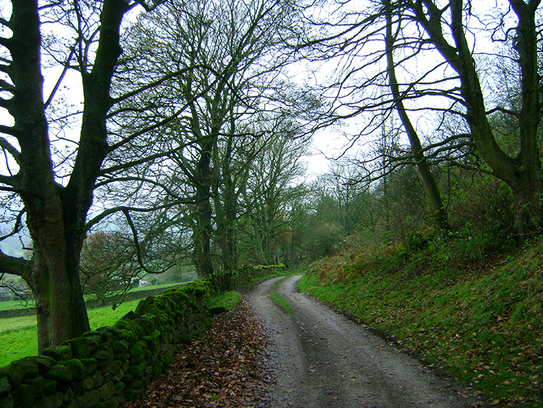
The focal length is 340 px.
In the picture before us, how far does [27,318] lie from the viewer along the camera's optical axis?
85.2ft

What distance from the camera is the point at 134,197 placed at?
8.98 meters

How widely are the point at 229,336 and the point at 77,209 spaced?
4.63 metres

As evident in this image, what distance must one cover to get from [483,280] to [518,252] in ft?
4.11

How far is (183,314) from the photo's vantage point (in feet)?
24.4

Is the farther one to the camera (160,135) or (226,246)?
(226,246)

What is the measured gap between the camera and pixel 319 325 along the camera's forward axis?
896 cm

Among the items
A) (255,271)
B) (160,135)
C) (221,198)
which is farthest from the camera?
(255,271)

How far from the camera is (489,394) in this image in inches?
158

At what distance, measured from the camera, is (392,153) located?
32.8ft

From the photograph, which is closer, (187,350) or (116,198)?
(187,350)

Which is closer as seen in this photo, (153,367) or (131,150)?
(153,367)

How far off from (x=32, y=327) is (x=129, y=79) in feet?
65.6

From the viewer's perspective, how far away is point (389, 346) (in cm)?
649

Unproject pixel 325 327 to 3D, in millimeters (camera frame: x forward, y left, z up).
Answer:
(8656, -1390, -3172)

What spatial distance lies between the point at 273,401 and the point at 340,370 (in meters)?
1.42

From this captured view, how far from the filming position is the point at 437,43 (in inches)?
298

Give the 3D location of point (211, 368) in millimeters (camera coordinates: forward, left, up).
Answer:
(5855, 1041, -2865)

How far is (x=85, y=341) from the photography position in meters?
4.03

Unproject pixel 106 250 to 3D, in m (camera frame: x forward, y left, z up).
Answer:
(8.93, 4.38, -1.23)

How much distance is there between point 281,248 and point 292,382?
32.8 m

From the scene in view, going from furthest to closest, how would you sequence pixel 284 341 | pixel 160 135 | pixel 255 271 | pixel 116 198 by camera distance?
pixel 255 271
pixel 116 198
pixel 284 341
pixel 160 135

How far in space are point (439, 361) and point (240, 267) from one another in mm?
17654
